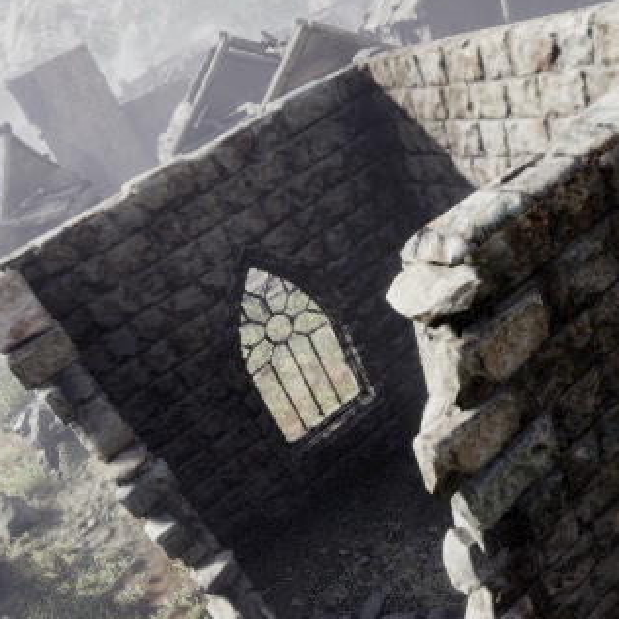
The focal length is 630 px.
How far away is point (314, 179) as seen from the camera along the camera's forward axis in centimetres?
893

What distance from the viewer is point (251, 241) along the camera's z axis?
28.3 ft

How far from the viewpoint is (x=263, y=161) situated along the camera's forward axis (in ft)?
28.0

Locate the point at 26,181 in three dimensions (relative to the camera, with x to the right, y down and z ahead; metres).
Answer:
(-12.38, -5.28, 30.33)

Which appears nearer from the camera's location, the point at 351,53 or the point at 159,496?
the point at 159,496

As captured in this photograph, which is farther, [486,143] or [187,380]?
[187,380]

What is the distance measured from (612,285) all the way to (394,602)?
5352 mm

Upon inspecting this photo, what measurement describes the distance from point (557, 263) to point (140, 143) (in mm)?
52009

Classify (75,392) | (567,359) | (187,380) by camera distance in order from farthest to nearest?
1. (187,380)
2. (75,392)
3. (567,359)

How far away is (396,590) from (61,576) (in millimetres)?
6207

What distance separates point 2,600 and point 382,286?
27.2 ft

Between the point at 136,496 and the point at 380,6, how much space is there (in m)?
34.2

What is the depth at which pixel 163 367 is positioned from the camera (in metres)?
8.26

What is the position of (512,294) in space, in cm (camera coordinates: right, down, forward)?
(106, -6, 326)

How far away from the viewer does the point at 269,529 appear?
375 inches

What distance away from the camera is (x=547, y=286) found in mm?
3394

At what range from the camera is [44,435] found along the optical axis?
49.2ft

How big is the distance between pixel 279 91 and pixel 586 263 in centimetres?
1890

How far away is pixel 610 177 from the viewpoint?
3478 mm

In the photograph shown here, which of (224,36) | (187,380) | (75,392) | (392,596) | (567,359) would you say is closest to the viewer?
(567,359)

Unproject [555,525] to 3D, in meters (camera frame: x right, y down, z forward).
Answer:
(1.65, 1.45, 3.91)

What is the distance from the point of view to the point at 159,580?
32.0 feet

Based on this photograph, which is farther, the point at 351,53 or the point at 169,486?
the point at 351,53
